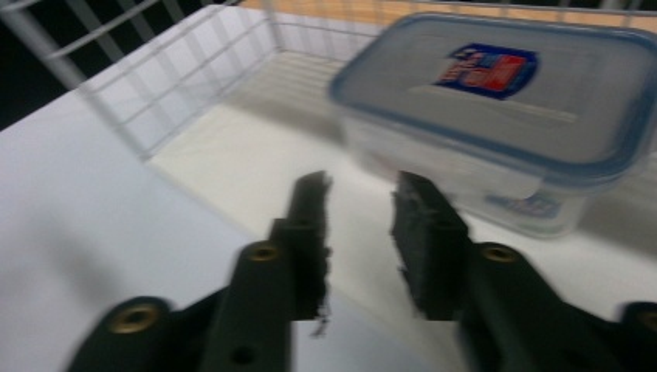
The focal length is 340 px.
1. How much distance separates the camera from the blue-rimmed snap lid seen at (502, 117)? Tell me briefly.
127 mm, roughly.
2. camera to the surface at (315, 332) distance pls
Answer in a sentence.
I'd say 155 mm.
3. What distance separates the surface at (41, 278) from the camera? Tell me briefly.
Estimated at 213 mm.
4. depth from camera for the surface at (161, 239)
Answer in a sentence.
The camera is 213 mm from the surface at (161, 239).
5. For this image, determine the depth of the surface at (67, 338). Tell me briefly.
181 mm.
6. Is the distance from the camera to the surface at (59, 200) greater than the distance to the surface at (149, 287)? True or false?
true
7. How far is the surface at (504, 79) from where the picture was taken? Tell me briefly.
Roughly 140 mm.
